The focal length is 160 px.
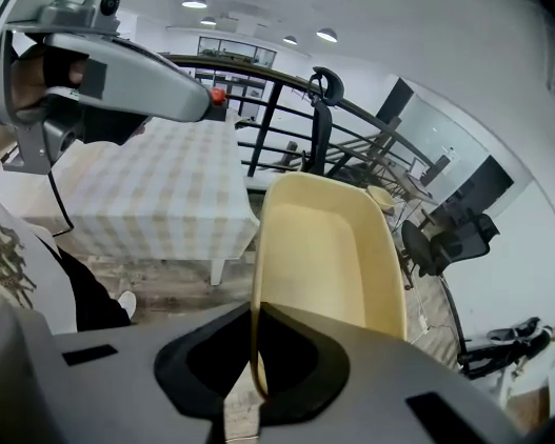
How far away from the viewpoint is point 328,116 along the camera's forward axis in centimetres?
56.0

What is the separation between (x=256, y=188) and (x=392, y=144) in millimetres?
1616

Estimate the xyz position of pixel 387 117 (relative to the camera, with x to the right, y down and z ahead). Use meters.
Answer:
(3.266, -3.023, 3.759)

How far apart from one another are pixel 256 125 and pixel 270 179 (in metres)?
0.572

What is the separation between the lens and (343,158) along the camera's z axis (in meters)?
1.173

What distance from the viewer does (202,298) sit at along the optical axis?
2.776ft

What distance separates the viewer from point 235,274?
1.016 m

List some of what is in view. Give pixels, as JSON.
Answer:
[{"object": "yellow container", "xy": [335, 247]}]

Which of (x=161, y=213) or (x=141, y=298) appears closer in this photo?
(x=161, y=213)

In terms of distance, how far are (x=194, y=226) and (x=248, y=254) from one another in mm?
824

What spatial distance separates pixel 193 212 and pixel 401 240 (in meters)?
2.660

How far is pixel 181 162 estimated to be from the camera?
0.404 metres

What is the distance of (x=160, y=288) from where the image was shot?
0.768m

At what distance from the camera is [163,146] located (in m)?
0.419

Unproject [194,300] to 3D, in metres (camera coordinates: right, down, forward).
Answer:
(-0.494, 0.479, 0.819)

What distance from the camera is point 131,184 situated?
297 mm

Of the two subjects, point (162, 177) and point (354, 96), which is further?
point (354, 96)

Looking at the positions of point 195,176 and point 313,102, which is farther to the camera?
point 313,102
